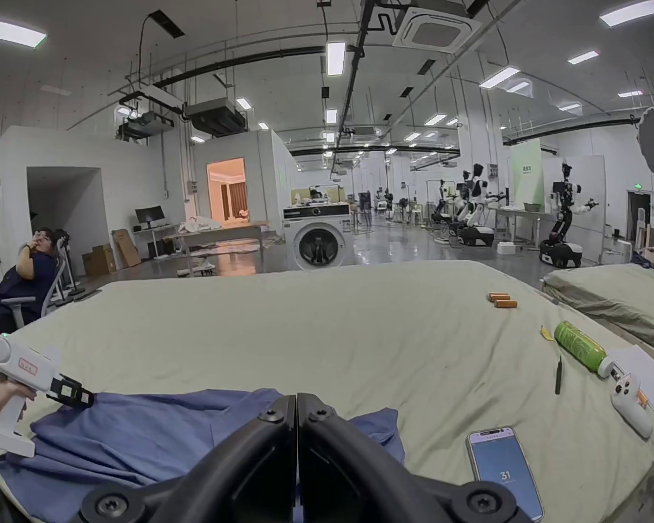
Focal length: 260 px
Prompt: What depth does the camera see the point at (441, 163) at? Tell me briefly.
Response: Somewhere near 803.8 cm.

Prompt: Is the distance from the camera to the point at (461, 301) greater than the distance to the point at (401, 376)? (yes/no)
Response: yes

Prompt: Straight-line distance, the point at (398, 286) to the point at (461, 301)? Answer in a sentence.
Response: The distance is about 23.0 cm.

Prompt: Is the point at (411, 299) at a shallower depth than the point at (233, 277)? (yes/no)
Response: yes

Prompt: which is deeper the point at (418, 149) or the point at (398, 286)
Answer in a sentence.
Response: The point at (418, 149) sits farther back.

